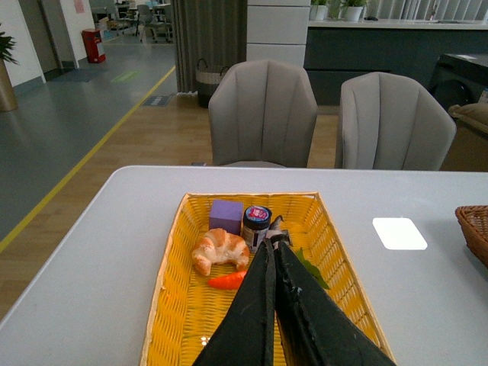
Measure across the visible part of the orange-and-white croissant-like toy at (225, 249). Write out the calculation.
Actual span ≈ 9.5 cm
Edge pixels: (191, 255), (247, 246)
Apparent span = √((247 - 191)² + (255 - 246)²) = 57 px
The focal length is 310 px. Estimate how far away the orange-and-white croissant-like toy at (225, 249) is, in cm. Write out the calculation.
Distance from the camera = focal length × actual span / apparent span = 310 × 9.5 / 57 = 51.7 cm
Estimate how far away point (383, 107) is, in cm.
115.0
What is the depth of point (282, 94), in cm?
120.4
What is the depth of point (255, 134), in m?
1.320
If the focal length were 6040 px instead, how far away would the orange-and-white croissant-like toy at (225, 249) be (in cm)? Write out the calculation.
Distance from the camera = focal length × actual span / apparent span = 6040 × 9.5 / 57 = 1006.7 cm
